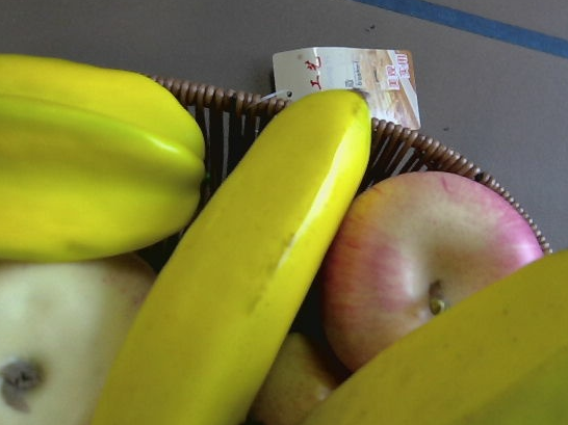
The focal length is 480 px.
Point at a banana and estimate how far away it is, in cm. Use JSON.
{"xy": [217, 312], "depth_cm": 11.9}
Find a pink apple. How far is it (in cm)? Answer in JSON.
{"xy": [426, 237], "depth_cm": 15.0}
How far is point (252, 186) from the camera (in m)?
0.138
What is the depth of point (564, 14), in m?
0.262
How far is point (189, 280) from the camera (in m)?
0.125
